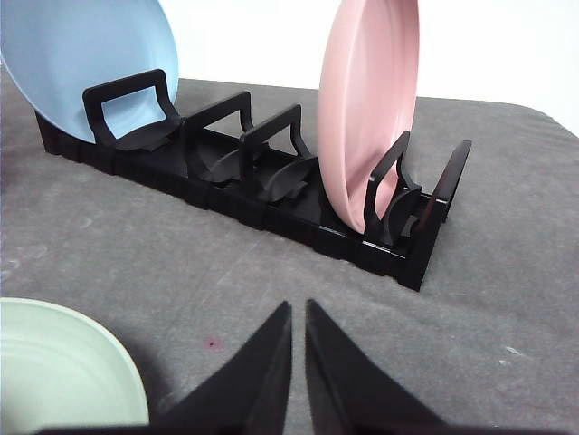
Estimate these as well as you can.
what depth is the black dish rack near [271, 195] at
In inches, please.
14.1 in or so.
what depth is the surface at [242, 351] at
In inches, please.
3.6 in or so.
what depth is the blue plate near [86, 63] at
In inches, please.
16.5 in or so.
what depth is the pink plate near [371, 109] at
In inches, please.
14.5 in or so.
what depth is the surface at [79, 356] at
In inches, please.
8.7 in or so.
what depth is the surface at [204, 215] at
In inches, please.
14.3 in or so.
